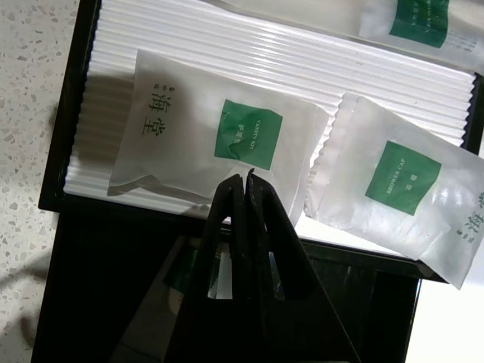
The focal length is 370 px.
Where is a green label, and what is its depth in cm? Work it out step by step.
Pixel: (406, 175)
Edge pixels: (392, 207), (415, 151)
Size in pixels = sqrt((415 - 392)^2 + (207 - 151)^2) = 61 px
True size: about 3.0 cm
Depth = focal length * true size / size in pixels = 370 * 3.0 / 61 = 18.2 cm
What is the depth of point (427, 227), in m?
0.184
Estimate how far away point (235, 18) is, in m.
0.187
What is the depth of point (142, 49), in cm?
18.2
